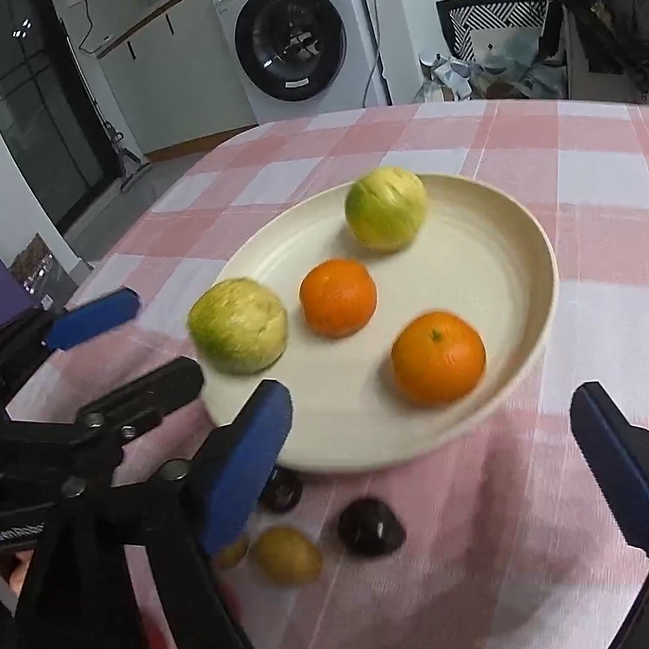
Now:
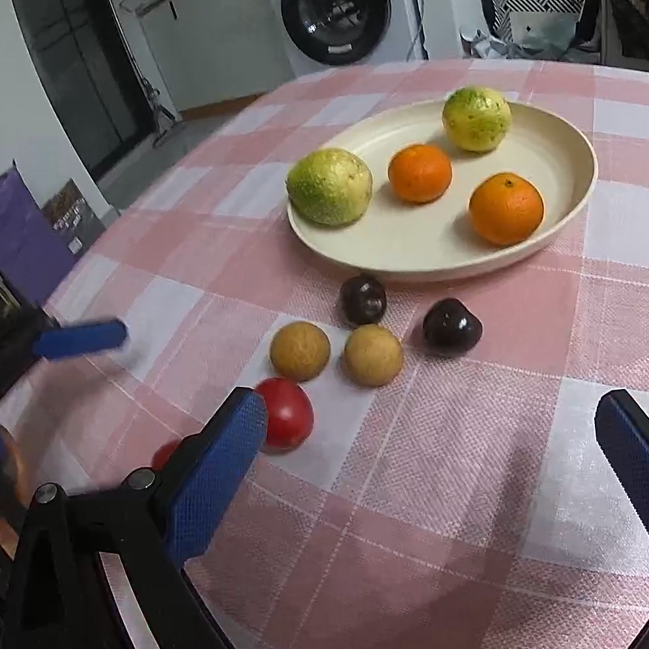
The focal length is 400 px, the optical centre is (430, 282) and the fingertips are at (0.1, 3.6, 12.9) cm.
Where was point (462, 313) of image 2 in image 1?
[379, 517]
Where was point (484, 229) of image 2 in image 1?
[410, 391]
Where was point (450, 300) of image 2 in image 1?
[367, 501]
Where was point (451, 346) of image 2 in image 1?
[372, 555]
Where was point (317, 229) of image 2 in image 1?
[227, 378]
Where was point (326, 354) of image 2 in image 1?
[241, 546]
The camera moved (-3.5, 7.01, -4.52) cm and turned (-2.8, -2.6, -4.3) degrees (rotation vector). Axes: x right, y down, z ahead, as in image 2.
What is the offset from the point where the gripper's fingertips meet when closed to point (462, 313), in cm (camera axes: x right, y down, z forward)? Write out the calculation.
Match in image 1: (379, 517)
Lens distortion: too large to triangulate
Depth by eye ≈ 18.4 cm
Right of the camera = (x − centre x) × depth / focal length = (462 − 430) × 18.4 / 400 = 1.5 cm
Down from the camera = (y − centre y) × depth / focal length = (313 − 282) × 18.4 / 400 = 1.4 cm
Offset = (right, down, depth) − fingertips = (1.5, 1.4, 18.4) − (0.1, 3.6, 12.9) = (1.4, -2.2, 5.5) cm
Would closing now pinch that exact spot? no
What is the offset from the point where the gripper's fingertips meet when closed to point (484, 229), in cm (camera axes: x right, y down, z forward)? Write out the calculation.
Match in image 1: (410, 391)
Lens distortion: small
With the camera's turn undone = (410, 391) rotated by (2.8, 2.6, 4.3) degrees = (421, 369)
Disparity in y = 369 − 229 = 140 px
Pixels from centre = 369 − 282 = 87 px
Depth = (focal length × move down − pixels from centre × move ahead) / disparity = (400 × 7.01 − 87 × (-4.52)) / 140 = (2804 − (-393.24)) / 140 = 3197.24 / 140 = 22.8 cm
Right of the camera = (x − centre x) × depth / focal length = (484 − 430) × 22.8 / 400 = 3.1 cm
Down from the camera = (y − centre y) × depth / focal length = (229 − 282) × 22.8 / 400 = -3.0 cm
Offset = (right, down, depth) − fingertips = (3.1, -3.0, 22.8) − (0.1, 3.6, 12.9) = (3.0, -6.6, 9.9) cm
Would closing now pinch that exact spot? no
